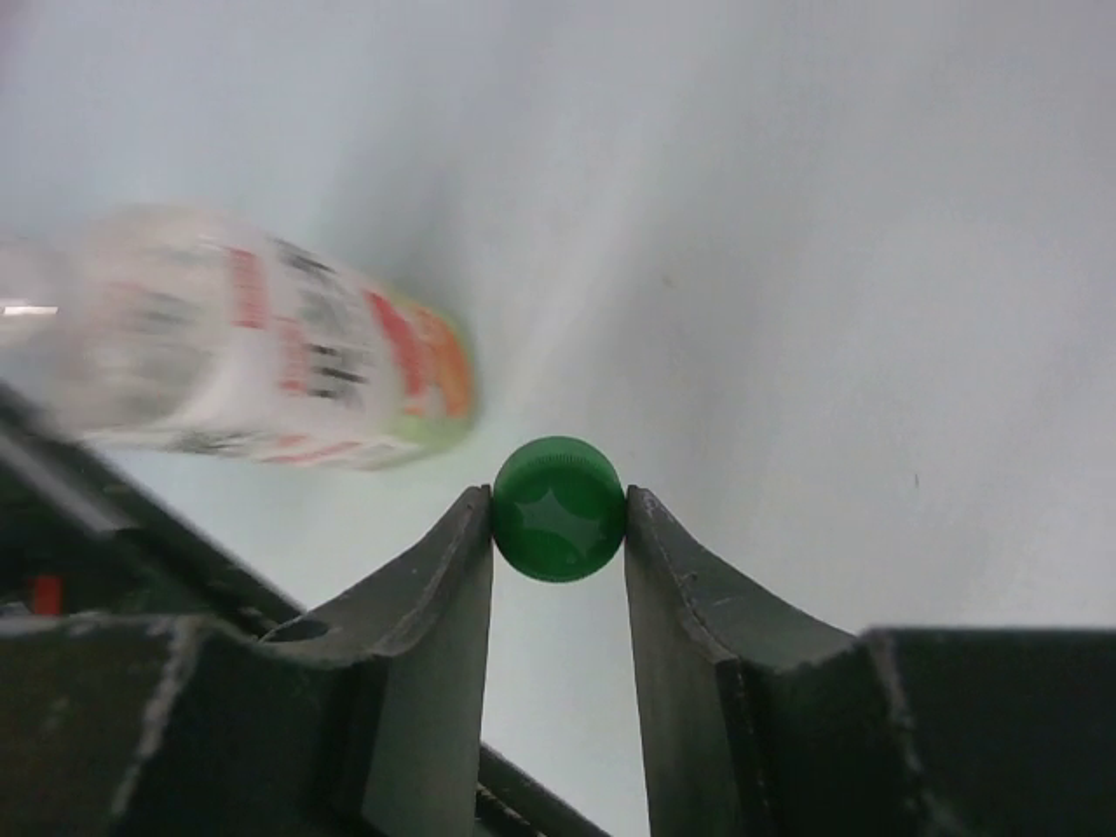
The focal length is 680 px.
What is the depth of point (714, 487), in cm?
31.8
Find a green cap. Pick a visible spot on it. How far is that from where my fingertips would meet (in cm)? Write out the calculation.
Where the fingertips would meet: pixel (560, 499), depth ≈ 14.9 cm
Green cap: pixel (558, 508), depth ≈ 13.9 cm
Forward = object depth − fingertip depth = 13.9 − 14.9 = -1.0 cm
Right of the fingertips ≈ 0.0 cm
Down from the fingertips ≈ 0.1 cm
Total distance = √(forward² + right² + down²) = √((-1.0)² + 0.0² + 0.1²) = 1.0 cm
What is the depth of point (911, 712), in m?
0.03
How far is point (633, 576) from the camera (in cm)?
13.7
